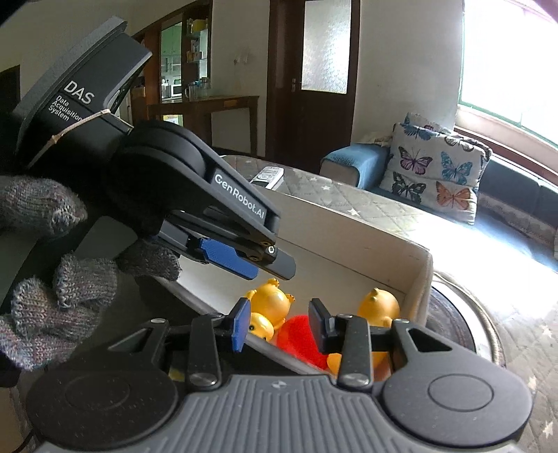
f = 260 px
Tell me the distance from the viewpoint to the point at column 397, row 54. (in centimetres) 136.5cm
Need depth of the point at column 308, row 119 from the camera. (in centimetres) 225.3cm
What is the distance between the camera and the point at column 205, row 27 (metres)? 2.173m
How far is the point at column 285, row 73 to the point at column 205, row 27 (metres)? 1.308m
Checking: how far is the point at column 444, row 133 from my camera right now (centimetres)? 129.2cm
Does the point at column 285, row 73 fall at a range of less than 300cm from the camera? Yes
